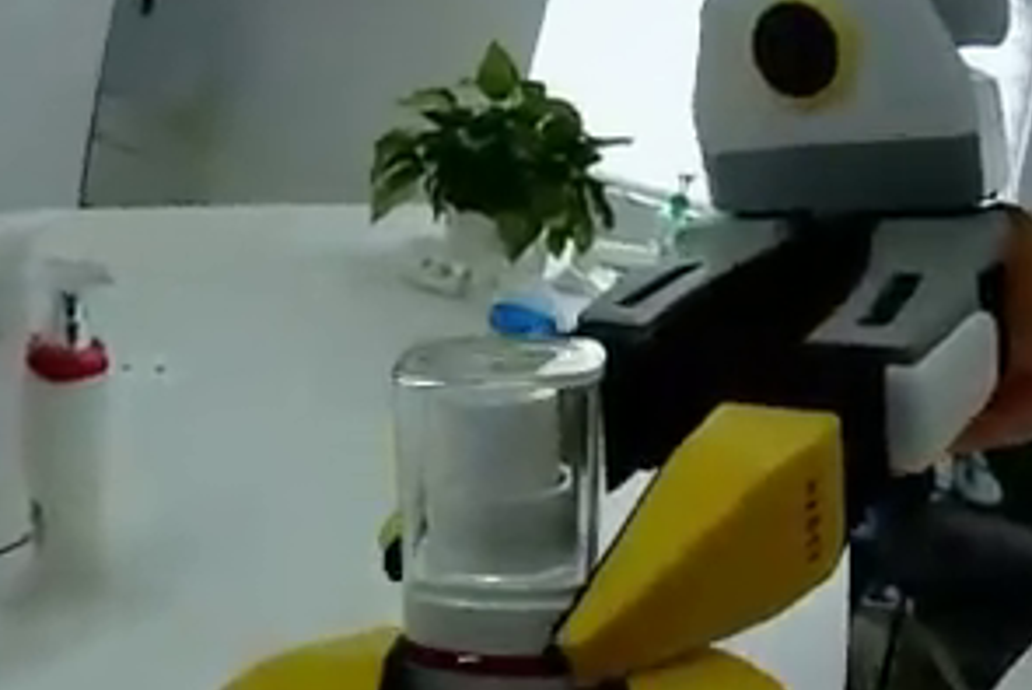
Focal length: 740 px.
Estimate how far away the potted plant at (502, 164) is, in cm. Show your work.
Physical size ~ 27.2 cm
Opposite edges: (447, 235), (556, 98)
Size in the image = sqrt((556 - 447)**2 + (235 - 98)**2) = 175 px
Distance = focal length * physical size / size in the image = 740 * 27.2 / 175 = 115.0 cm
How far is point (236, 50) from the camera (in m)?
2.954
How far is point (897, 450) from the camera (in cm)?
11.3
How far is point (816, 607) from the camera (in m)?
0.469
